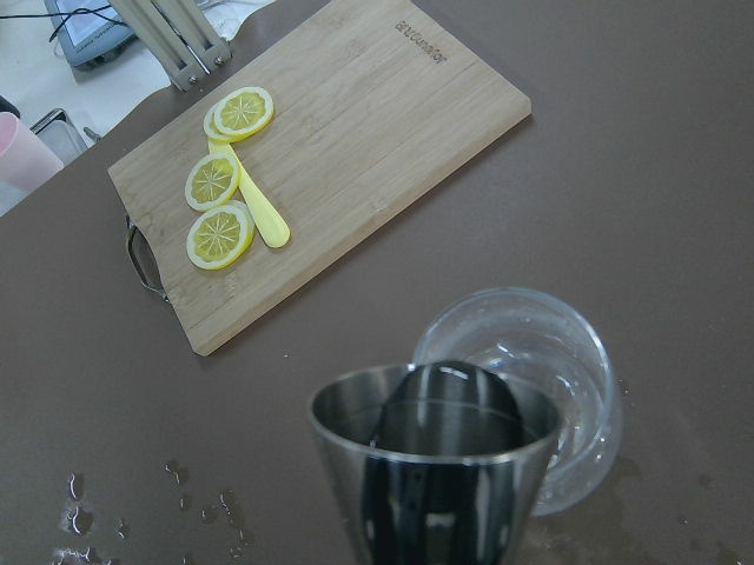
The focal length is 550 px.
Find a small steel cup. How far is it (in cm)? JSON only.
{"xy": [460, 497], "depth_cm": 17.1}
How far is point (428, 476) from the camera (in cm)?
16.8
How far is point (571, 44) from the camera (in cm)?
45.5
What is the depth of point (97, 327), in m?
0.489
